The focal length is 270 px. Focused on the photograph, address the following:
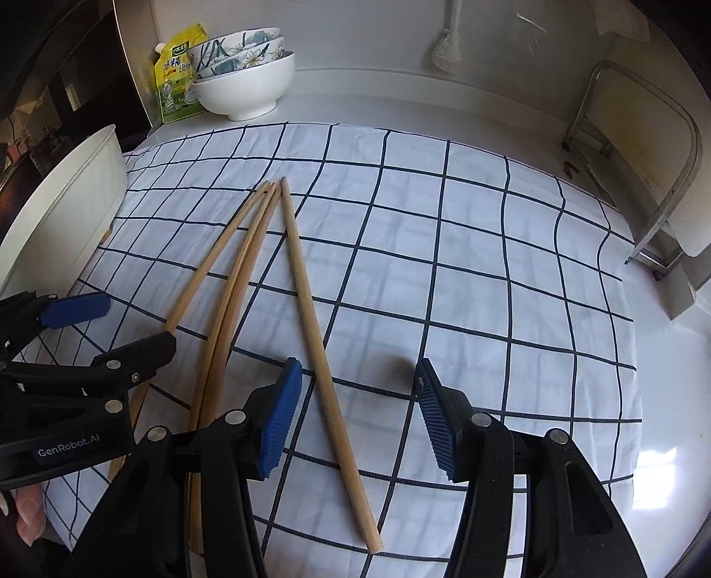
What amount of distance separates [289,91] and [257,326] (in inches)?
14.77

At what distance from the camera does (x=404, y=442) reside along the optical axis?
110 millimetres

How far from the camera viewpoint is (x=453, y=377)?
0.406ft

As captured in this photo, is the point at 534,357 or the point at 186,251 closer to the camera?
the point at 534,357

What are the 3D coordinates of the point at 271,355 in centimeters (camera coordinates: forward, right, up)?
(13.1, -4.3, -2.6)

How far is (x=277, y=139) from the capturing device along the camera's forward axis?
20.4 centimetres

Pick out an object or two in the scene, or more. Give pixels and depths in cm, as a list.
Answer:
- table (445, 116): 27.0 cm

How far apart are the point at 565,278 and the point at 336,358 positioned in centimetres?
16.3

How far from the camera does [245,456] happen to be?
64 millimetres

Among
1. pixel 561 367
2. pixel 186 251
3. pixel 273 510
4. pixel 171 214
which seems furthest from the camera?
pixel 171 214

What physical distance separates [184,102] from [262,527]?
54.4 cm

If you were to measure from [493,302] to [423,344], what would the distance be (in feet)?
0.165

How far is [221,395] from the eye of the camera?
0.120 meters

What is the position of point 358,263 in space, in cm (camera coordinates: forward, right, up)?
(15.6, 0.1, 2.3)

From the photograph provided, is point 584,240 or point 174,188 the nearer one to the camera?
point 584,240

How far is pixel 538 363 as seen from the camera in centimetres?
12.3

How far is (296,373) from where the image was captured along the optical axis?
11.0 cm

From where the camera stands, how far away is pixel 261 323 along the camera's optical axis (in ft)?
0.456
